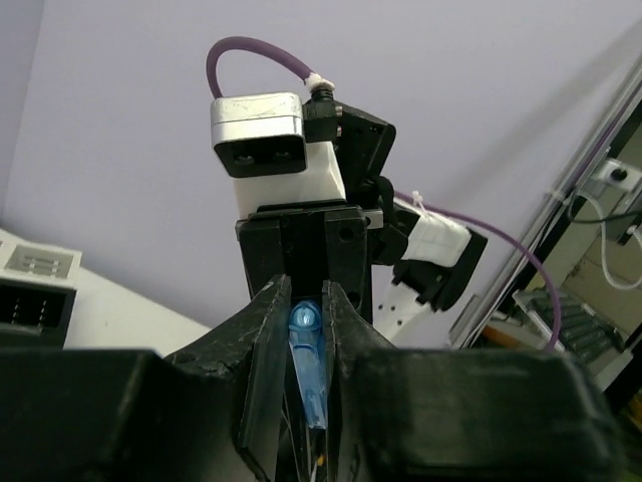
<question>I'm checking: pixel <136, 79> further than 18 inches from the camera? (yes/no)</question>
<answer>Yes.</answer>
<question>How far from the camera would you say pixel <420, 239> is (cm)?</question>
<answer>Depth: 41.3 centimeters.</answer>
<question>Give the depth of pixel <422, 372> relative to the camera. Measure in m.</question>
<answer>Estimated at 0.033 meters.</answer>
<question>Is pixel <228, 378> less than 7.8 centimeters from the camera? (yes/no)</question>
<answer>Yes.</answer>
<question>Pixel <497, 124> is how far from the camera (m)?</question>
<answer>Maybe 0.688 meters.</answer>
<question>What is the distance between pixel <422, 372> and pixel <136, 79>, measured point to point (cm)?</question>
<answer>About 85.6 centimeters apart.</answer>
